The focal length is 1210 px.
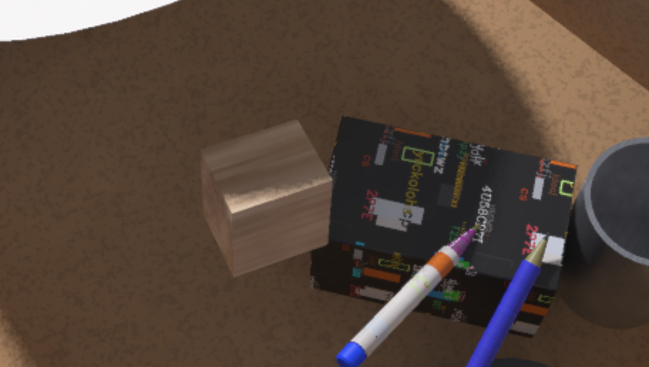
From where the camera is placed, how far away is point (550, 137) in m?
0.689

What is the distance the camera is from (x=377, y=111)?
69.5cm

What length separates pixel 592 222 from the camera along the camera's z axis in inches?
22.44

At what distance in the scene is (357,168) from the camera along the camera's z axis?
1.963 feet

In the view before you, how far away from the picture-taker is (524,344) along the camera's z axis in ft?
2.090

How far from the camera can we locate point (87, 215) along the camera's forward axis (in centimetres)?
66.4

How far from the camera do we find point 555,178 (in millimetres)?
598
